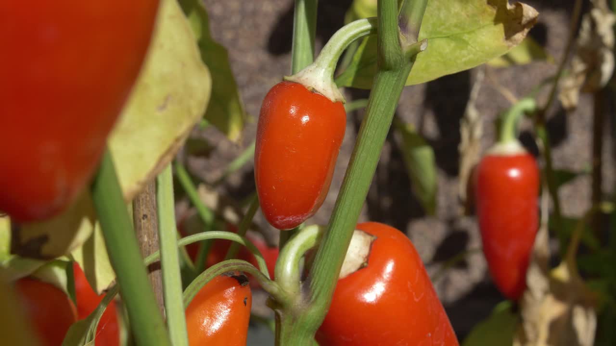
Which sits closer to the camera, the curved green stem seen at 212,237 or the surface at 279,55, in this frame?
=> the curved green stem seen at 212,237
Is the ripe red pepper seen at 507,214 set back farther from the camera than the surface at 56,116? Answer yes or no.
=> yes
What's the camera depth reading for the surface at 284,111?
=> 7.7 in
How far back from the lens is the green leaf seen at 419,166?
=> 13.6 in
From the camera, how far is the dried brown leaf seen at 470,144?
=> 14.1 in
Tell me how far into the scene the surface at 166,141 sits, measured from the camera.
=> 6.6 in
